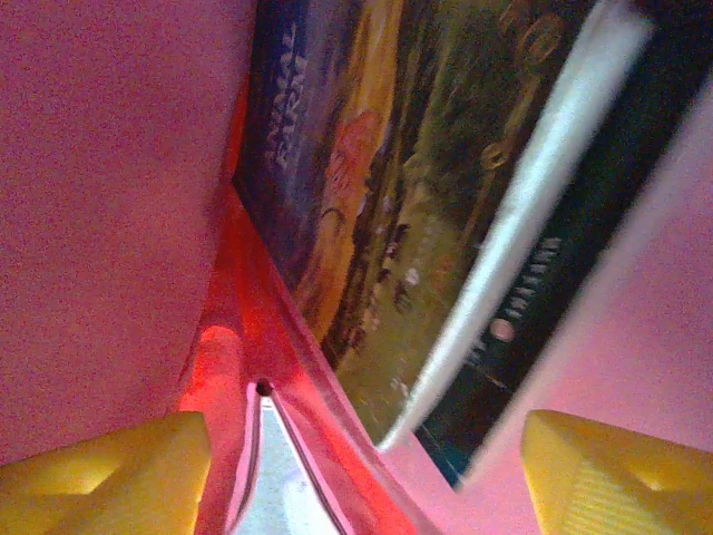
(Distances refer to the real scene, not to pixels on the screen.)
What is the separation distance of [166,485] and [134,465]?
1.1 centimetres

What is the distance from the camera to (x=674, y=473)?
69mm

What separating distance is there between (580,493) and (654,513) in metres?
0.02

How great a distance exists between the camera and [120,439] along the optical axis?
77 millimetres

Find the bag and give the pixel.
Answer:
(113, 167)

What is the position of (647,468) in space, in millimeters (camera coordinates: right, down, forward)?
(48, 32, 71)

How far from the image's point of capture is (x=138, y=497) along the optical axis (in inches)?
2.63

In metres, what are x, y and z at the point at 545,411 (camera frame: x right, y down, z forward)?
(0.037, 0.028, 0.086)

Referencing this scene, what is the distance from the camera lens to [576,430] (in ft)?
0.26

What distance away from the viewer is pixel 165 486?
75 mm

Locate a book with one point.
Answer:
[379, 223]

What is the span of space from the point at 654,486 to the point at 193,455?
0.08 metres

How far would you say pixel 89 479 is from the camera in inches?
2.86

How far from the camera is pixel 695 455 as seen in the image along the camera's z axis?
6.8cm

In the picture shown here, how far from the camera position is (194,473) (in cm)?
8.7
